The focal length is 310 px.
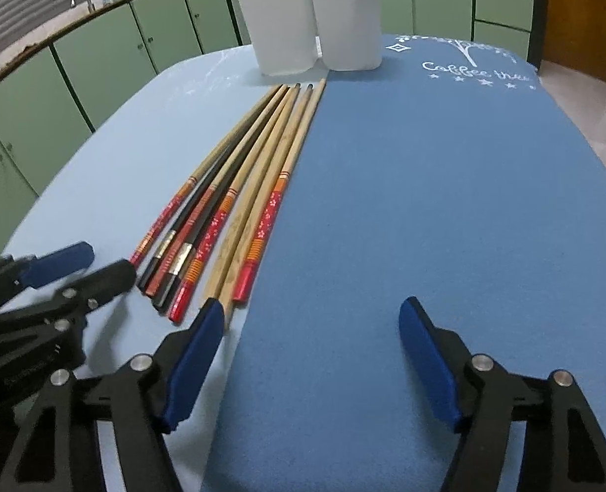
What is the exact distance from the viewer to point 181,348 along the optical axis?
8.4 cm

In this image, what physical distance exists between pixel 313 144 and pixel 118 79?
1.546 metres

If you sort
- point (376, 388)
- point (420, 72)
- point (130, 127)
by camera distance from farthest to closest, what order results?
point (130, 127)
point (420, 72)
point (376, 388)

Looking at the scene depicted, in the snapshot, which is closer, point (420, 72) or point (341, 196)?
point (341, 196)

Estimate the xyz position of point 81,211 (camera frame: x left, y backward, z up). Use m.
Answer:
(0.198, -0.217, 0.027)

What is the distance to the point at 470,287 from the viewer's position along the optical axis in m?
0.121

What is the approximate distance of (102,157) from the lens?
0.896 feet

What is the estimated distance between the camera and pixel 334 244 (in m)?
0.149

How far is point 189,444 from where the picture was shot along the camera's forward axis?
3.93 inches

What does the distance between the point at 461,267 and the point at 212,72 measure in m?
0.390

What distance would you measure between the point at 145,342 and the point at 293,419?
8.2cm

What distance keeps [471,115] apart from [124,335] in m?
0.282

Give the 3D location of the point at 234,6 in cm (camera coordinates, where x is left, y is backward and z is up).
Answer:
(51.1, -163.9, 170.8)

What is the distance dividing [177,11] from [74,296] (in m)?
1.957

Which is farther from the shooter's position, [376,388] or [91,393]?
[376,388]

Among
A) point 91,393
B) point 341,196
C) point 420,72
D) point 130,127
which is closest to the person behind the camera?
point 91,393

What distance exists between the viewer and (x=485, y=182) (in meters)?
0.156

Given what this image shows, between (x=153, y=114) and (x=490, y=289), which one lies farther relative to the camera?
(x=153, y=114)

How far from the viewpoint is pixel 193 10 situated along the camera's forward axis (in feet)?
4.592

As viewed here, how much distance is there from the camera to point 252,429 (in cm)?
10.2

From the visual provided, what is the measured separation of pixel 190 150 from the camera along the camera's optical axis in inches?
9.14

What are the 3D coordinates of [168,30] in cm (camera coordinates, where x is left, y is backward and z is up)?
(79.7, -129.7, 122.0)

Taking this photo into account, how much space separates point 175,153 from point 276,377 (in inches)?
8.00
